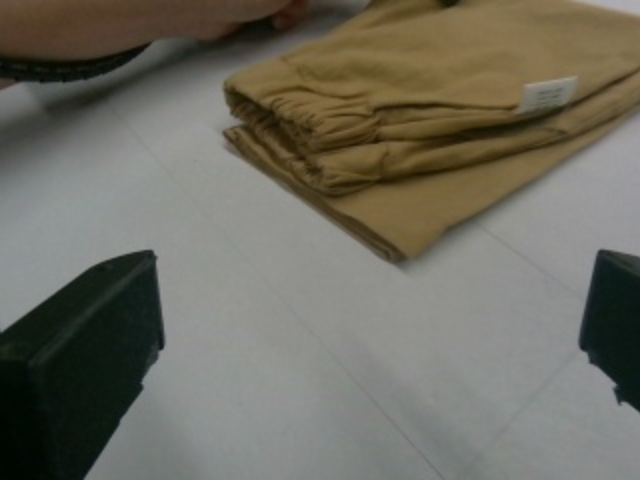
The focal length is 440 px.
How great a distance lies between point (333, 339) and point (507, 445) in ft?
0.245

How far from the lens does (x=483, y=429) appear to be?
15.6 cm

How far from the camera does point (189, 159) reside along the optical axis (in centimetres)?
25.5

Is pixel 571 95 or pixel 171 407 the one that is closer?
pixel 171 407

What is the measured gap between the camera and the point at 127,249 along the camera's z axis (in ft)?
0.729

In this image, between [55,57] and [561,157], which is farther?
[55,57]

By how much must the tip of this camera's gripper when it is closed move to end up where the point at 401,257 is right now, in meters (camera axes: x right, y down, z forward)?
(0.026, -0.001, 0.088)

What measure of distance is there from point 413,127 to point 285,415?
0.142m

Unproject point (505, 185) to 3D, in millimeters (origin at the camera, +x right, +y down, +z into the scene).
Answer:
(89, -27, 207)

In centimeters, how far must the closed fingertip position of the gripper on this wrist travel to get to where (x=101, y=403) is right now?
6.5

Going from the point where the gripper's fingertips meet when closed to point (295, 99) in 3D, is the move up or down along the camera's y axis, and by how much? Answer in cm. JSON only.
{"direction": "up", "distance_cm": 8.1}

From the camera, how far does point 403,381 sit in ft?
0.554

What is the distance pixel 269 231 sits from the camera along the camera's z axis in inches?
8.59

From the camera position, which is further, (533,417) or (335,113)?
(335,113)

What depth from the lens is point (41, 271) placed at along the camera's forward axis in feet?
0.725

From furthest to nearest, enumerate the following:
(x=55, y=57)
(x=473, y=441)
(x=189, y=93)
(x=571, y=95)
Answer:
(x=189, y=93) > (x=55, y=57) > (x=571, y=95) > (x=473, y=441)

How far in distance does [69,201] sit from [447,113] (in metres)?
0.211

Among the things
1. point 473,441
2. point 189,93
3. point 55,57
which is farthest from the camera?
point 189,93

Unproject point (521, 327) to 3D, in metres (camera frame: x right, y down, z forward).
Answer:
(0.082, 0.036, 0.175)

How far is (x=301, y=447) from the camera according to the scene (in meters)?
0.160

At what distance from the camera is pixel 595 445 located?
14.8 cm

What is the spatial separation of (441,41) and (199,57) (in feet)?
0.560

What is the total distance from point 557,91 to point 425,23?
0.126 m

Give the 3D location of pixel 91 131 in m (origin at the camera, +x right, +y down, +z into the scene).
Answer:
(-0.148, -0.070, 0.281)

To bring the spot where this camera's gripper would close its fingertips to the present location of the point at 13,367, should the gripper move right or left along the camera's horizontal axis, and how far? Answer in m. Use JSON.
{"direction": "left", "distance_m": 0.051}

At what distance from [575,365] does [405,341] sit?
0.214ft

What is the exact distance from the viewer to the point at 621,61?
237 mm
